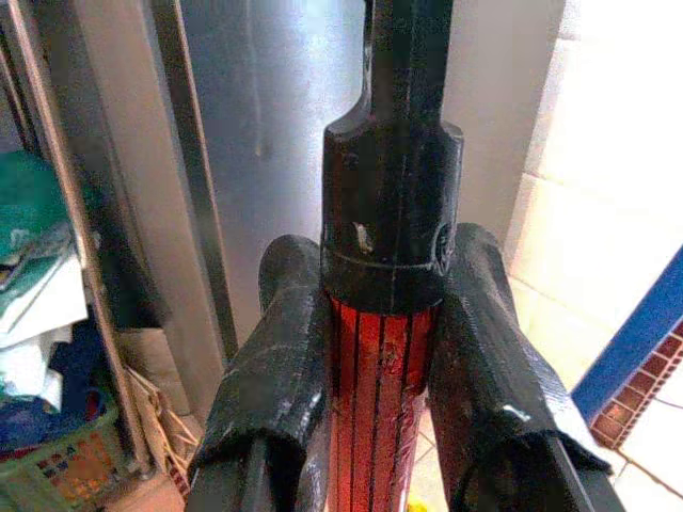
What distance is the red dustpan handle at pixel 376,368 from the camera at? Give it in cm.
7.9 cm
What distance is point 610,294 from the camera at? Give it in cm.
80.5 cm
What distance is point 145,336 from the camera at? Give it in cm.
75.7 cm
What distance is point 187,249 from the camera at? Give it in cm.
45.2 cm
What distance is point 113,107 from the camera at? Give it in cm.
46.8 cm
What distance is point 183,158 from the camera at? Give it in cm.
38.0 cm
